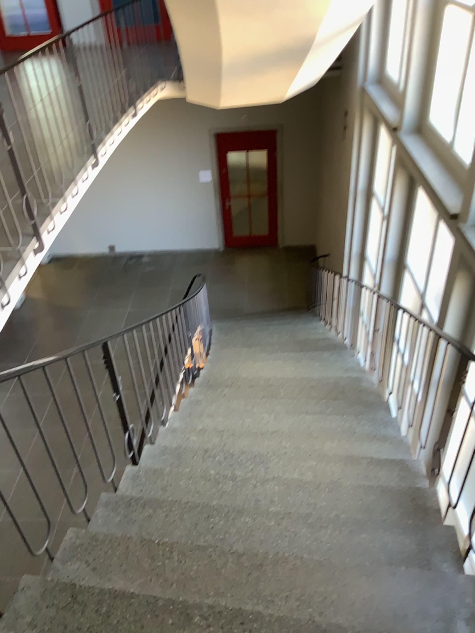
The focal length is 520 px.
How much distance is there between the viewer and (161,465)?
117 inches

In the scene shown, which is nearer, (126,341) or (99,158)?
(126,341)

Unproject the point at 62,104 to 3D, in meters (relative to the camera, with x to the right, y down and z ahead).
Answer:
(-1.19, -1.40, 3.58)

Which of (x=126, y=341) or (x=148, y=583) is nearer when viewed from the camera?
(x=148, y=583)

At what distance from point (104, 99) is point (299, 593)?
4.06m

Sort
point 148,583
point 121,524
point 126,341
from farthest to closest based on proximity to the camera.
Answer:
1. point 126,341
2. point 121,524
3. point 148,583

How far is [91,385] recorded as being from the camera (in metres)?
2.35

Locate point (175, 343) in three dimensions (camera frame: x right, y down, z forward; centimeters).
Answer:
(-46, 26, 401)

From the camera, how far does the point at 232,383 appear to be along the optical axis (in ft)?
14.5

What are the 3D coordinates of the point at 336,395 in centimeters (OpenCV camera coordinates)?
(79, 68, 412)

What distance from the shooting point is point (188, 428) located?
3.56m

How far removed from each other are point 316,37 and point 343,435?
3.14m

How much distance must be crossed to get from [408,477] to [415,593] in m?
0.94

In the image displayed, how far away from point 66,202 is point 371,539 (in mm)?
2996

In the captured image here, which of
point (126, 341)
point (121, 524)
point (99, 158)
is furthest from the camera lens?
point (99, 158)

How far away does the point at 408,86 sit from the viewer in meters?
4.17

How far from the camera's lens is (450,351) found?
8.56ft

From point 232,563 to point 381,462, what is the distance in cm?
126

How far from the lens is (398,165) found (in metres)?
4.57

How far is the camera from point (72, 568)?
200 centimetres

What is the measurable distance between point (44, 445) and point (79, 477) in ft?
1.27

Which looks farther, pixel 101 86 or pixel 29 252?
pixel 101 86

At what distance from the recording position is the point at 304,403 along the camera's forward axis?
3961 millimetres
